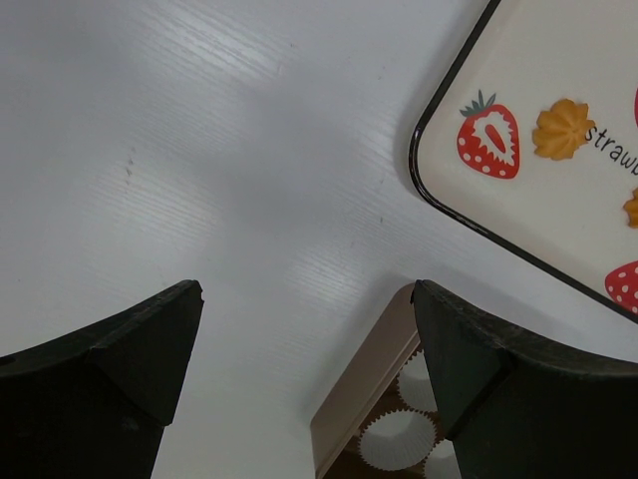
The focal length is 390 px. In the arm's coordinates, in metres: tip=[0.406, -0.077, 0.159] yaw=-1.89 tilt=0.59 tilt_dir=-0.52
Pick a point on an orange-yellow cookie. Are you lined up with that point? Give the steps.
Orange-yellow cookie: at (563, 125)
Spot straight below the gripper: (288, 208)
Offset right in the image ~ 0.201 m
Offset up in the image ~ 0.057 m
Image right, in the arm's axes = (cos(yaw), sin(yaw)) = (cos(-1.89), sin(-1.89)) = (-0.314, -0.949)
Image up, in the arm's axes = (-sin(yaw), cos(yaw)) = (0.949, -0.314)
Move = offset right * image right + offset up * image up = 0.201 * (-0.314, -0.949) + 0.057 * (0.949, -0.314) = (-0.009, -0.209) m
New position = tip + move = (0.406, -0.077) + (-0.009, -0.209) = (0.397, -0.286) m
Length of the move = sqrt((-0.009)**2 + (-0.209)**2) = 0.209 m
Lined up (within 0.02 m)? 0.209 >= 0.02, so no
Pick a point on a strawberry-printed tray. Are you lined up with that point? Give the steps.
Strawberry-printed tray: at (523, 150)
Spot straight below the gripper: (288, 208)
Offset right in the image ~ 0.175 m
Offset up in the image ~ 0.039 m
Image right, in the arm's axes = (cos(yaw), sin(yaw)) = (cos(-1.89), sin(-1.89)) = (-0.314, -0.949)
Image up, in the arm's axes = (-sin(yaw), cos(yaw)) = (0.949, -0.314)
Move = offset right * image right + offset up * image up = 0.175 * (-0.314, -0.949) + 0.039 * (0.949, -0.314) = (-0.018, -0.178) m
New position = tip + move = (0.406, -0.077) + (-0.018, -0.178) = (0.388, -0.255) m
Length of the move = sqrt((-0.018)**2 + (-0.178)**2) = 0.179 m
Lined up (within 0.02 m)? 0.179 >= 0.02, so no
